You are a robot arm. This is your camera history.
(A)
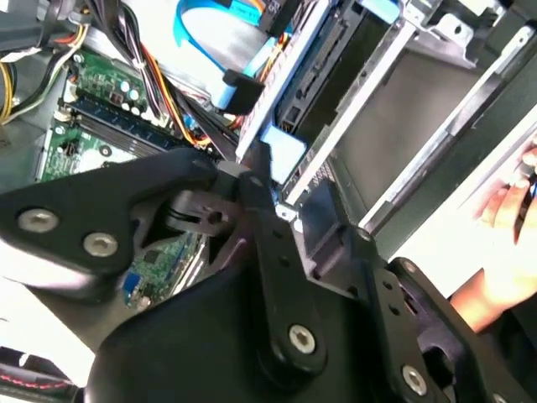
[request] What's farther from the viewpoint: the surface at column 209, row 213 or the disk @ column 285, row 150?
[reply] Looks like the disk @ column 285, row 150.
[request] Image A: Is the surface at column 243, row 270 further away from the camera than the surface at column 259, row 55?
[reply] no
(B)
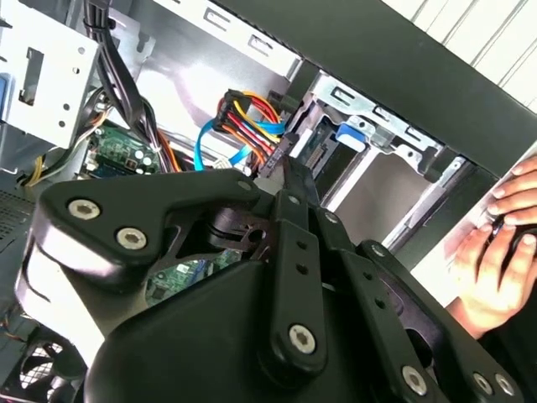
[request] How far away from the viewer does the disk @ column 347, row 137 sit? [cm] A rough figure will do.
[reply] Close to 18 cm.
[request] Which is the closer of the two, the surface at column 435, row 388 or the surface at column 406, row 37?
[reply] The surface at column 435, row 388 is the nearer one.
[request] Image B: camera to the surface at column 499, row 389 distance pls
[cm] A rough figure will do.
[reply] About 8 cm.
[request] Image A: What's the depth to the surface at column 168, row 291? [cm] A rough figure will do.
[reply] It's about 34 cm away.
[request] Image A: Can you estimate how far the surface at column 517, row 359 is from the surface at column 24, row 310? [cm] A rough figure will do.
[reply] approx 62 cm
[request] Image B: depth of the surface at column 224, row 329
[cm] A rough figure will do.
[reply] 7 cm.
